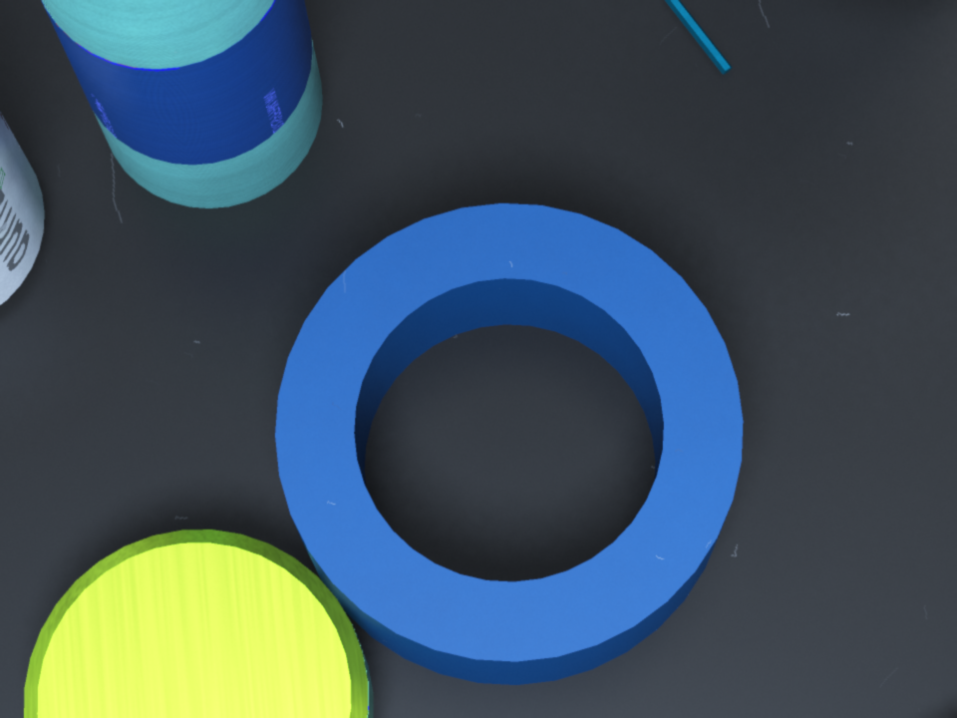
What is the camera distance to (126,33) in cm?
64.4

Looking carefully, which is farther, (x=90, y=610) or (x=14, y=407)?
(x=14, y=407)

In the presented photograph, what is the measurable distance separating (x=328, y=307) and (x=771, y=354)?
123 mm

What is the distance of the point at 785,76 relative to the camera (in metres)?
0.785

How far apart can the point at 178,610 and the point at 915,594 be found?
0.622ft

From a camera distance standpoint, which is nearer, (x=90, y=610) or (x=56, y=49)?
(x=90, y=610)

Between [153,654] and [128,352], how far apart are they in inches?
3.64

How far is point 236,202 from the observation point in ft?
2.551

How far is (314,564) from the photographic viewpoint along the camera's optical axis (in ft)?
2.421

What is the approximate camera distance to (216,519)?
0.760m

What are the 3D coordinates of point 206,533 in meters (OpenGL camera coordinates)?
(-0.068, -0.043, -0.726)

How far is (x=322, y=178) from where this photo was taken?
0.780 meters

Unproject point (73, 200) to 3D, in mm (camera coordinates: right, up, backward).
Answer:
(-108, 42, -780)

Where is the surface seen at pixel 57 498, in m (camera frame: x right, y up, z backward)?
(-0.110, -0.036, -0.762)

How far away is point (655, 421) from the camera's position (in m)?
0.744

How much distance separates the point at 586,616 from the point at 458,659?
34 millimetres

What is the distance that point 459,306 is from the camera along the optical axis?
742 millimetres

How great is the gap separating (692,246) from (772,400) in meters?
0.046

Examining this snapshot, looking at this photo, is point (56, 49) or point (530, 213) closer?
point (530, 213)

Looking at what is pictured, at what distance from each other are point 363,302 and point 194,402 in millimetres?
69

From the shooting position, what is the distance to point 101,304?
77.3 cm
